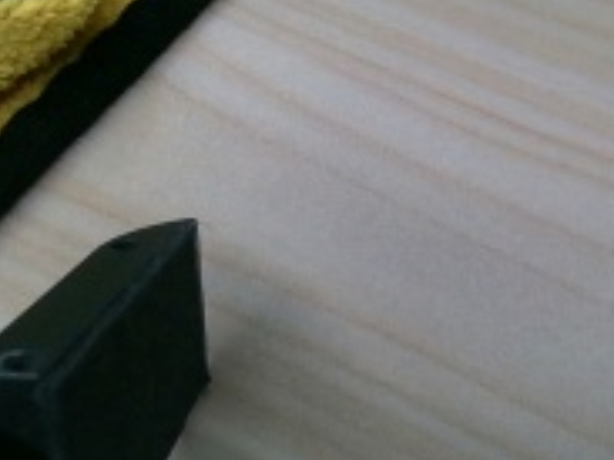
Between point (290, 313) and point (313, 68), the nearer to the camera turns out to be point (290, 313).
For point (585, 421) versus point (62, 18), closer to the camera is point (585, 421).
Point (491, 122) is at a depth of twelve centimetres.
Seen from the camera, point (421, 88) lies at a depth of thirteen centimetres.
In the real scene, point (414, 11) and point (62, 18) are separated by six centimetres, point to point.
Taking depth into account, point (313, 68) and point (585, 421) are seven centimetres apart.
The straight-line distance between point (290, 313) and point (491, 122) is five centimetres.
